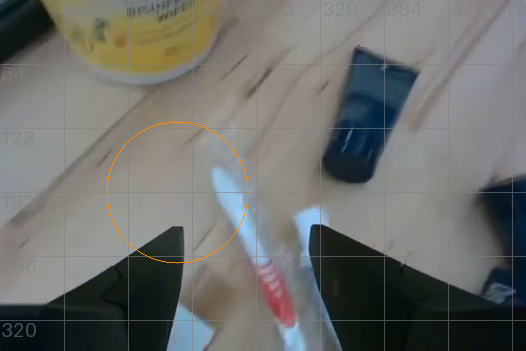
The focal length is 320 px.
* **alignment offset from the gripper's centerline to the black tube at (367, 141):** Right: 6.9 cm, up: 1.5 cm
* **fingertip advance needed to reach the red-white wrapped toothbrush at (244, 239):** 5.9 cm
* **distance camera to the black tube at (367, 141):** 17.2 cm
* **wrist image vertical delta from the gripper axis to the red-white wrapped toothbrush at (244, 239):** Down: 3.8 cm
